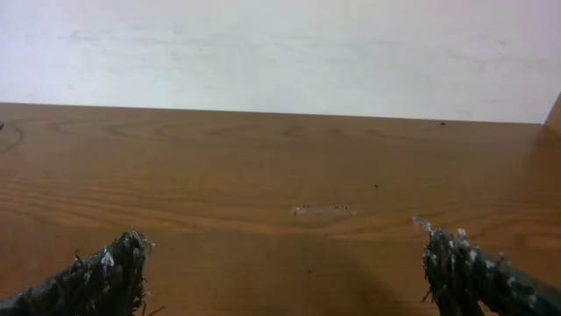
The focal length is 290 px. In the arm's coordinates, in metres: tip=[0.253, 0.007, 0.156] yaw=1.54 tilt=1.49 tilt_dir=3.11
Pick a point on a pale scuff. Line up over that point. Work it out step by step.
Pale scuff: at (324, 211)
Where the gripper would land: below the picture
Offset right in the picture ≈ 0.059 m
Offset up in the picture ≈ 0.214 m
Picture right, in the arm's axes = (cos(yaw), sin(yaw)) = (cos(1.54), sin(1.54)) = (0.031, 1.000)
Picture up, in the arm's axes = (-sin(yaw), cos(yaw)) = (-1.000, 0.031)
Move = offset right · picture right + offset up · picture up = 0.059 · (0.031, 1.000) + 0.214 · (-1.000, 0.031) = (-0.212, 0.066) m
Target = tip + move = (0.253, 0.007) + (-0.212, 0.066) = (0.041, 0.073) m
Distance to move = √((-0.212)² + 0.066²) = 0.222 m
Lined up to begin with (within 0.02 m)? 0.222 ≥ 0.02, so no
